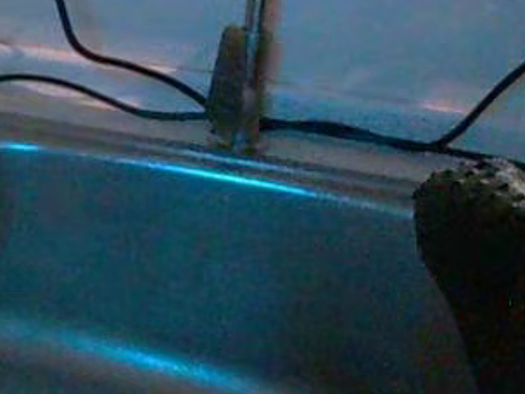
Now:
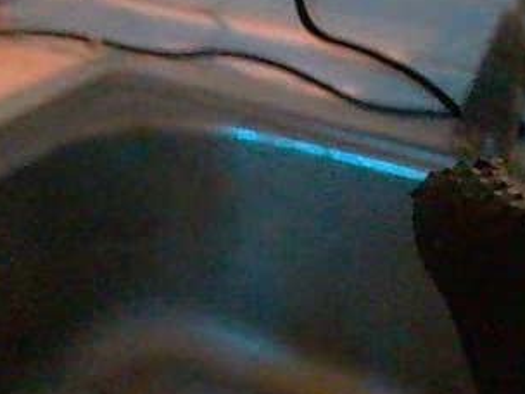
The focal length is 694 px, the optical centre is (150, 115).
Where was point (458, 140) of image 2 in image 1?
[212, 136]
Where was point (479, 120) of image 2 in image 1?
[219, 117]
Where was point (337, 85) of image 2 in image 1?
[118, 98]
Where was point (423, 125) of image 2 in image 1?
[186, 126]
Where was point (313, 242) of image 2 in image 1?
[99, 237]
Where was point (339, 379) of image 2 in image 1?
[134, 355]
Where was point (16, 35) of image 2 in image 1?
out of view
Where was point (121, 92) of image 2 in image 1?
out of view
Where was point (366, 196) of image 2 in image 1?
[138, 191]
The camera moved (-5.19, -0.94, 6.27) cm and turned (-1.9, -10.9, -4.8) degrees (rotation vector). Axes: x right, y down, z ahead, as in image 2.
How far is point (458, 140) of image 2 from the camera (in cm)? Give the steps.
Match in image 1: (212, 136)
Lens distortion: small
Corrected for the turn = (212, 136) rotated by (1.9, 10.9, 4.8) degrees = (348, 124)
Parallax in x = 348 - 458 = -110 px
Pixels from centre = 348 - 150 = 198 px
Depth = (focal length × move right - pixels from centre × move ahead) / parallax = (694 × (-5.19) - 198 × 6.27) / (-110) = (-3601.86 - 1241.46) / (-110) = -4843.32 / (-110) = 44.0 cm
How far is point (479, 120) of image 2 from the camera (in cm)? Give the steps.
Match in image 1: (219, 117)
Lens distortion: small
Corrected for the turn = (219, 117) rotated by (1.9, 10.9, 4.8) degrees = (357, 105)
Parallax in x = 357 - 479 = -122 px
Pixels from centre = 357 - 150 = 207 px
Depth = (focal length × move right - pixels from centre × move ahead) / parallax = (694 × (-5.19) - 207 × 6.27) / (-122) = (-3601.86 - 1297.89) / (-122) = -4899.75 / (-122) = 40.2 cm
